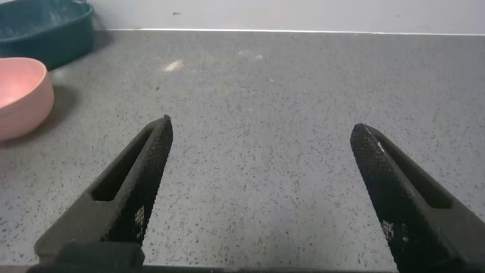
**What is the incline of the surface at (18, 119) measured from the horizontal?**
70°.

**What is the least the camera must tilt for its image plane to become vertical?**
45°.

